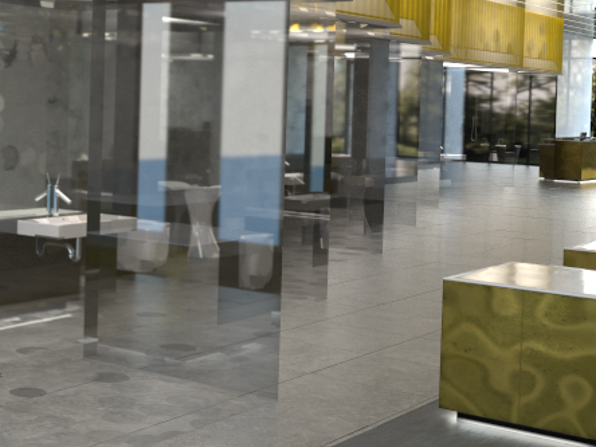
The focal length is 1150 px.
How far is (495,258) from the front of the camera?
67.1 ft

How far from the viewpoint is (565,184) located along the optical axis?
42409 millimetres

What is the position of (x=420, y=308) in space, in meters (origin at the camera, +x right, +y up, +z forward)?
(1.47, -1.04, 15.02)

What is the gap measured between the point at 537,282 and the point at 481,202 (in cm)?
2333

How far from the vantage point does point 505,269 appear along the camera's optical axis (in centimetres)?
1032

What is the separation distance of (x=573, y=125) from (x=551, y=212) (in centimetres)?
2342

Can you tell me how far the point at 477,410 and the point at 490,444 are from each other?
1.50 feet

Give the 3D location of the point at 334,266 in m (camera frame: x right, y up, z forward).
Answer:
(0.51, -0.65, 18.37)

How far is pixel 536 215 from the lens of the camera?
29264 millimetres

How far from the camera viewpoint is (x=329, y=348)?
12.2 meters

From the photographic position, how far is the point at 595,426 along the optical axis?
9.12 m

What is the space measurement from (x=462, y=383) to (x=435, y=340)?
135 inches

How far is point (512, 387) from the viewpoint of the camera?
9.40 meters

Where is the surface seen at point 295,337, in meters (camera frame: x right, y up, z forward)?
(-0.07, -1.21, 12.65)

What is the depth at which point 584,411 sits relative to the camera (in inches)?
360

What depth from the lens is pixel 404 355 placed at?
39.8ft
